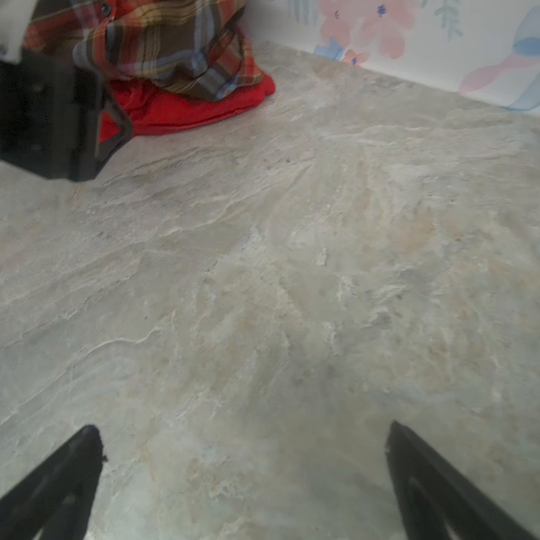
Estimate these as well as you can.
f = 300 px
- How far left/right must the TCP travel to sit in line with the plaid shirt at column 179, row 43, in centimetres? Format: JSON Count right as positive.
- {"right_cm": -6.8}
- What left/right and up/down correction puts the red cloth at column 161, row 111 dead ahead of the jaws, in centimetres? Format: JSON Count right and up as positive.
- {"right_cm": -10.4, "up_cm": 8.1}
- Need depth of the red cloth from the camera. In centimetres, please. Format: JSON
- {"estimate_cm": 38.4}
- After a 20 centimeters push forward along its pointing axis, is the end effector still shy of the plaid shirt? Format: JSON
- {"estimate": true}
